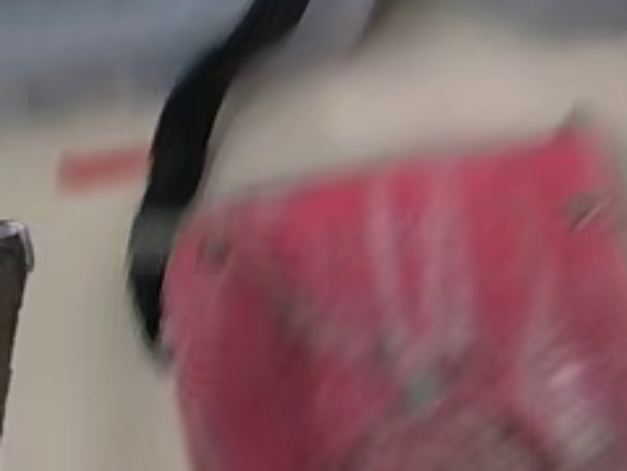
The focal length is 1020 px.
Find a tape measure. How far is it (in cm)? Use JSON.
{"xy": [424, 378], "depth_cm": 11.5}
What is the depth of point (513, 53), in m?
0.153
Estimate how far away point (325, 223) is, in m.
0.122
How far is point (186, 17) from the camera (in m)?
0.140
